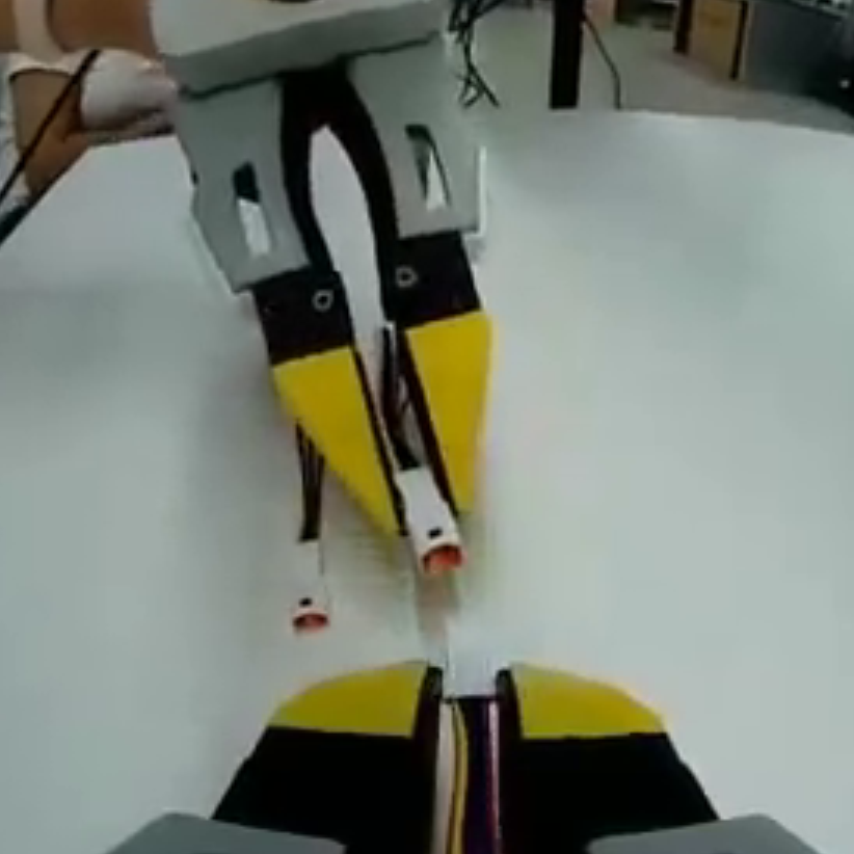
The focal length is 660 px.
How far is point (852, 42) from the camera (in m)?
3.83
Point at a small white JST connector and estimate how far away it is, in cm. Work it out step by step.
Pixel: (425, 512)
Opposite edges: (417, 467), (443, 570)
Size in the image = √((443 − 417)² + (570 − 467)²) = 106 px
Real size ≈ 2.7 cm
Distance from the camera = focal length × real size / size in the image = 660 × 2.7 / 106 = 16.8 cm
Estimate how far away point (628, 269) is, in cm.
32.9
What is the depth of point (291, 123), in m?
0.17
